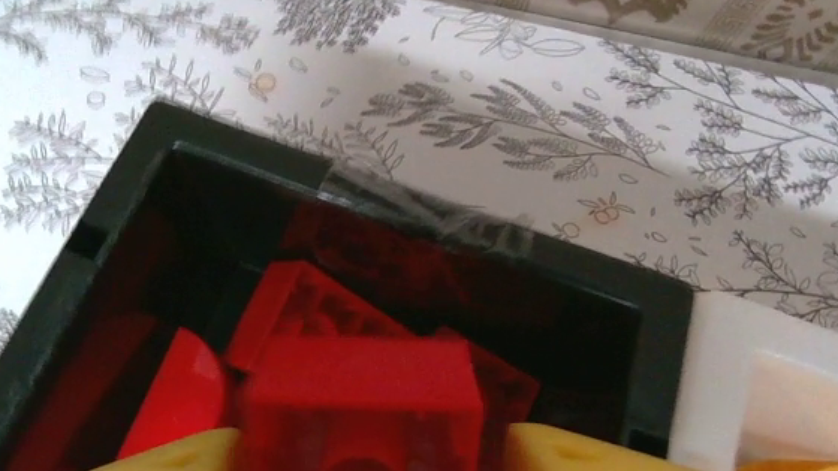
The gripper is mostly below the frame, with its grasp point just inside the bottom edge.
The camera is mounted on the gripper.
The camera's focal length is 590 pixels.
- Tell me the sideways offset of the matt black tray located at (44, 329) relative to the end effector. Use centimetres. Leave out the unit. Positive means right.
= -6.1
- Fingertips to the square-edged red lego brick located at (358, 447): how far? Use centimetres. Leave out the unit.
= 1.3
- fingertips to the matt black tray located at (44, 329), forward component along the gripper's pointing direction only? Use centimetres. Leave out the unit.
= 2.1
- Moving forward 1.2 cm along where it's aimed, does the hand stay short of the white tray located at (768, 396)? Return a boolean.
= True
